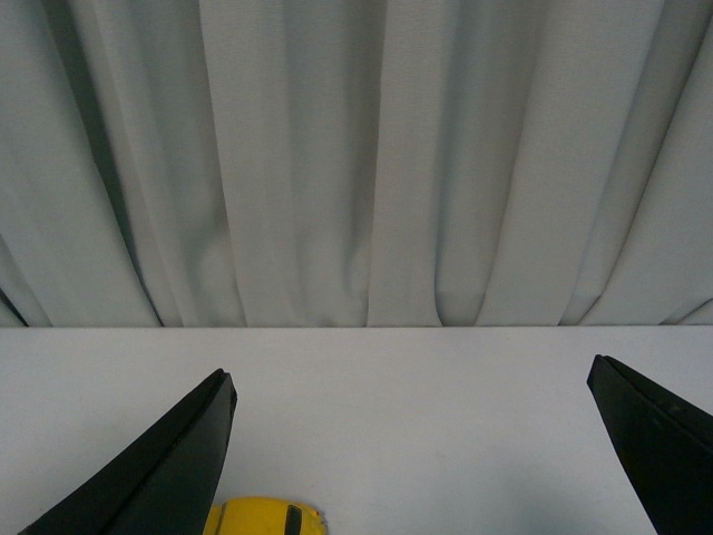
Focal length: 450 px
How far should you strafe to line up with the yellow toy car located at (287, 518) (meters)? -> Left: 0.056 meters.
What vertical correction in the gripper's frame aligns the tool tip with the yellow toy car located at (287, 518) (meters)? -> Down: 0.231 meters.
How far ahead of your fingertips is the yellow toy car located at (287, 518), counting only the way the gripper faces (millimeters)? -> About 103 millimeters.
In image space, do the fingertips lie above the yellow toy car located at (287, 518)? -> Yes.
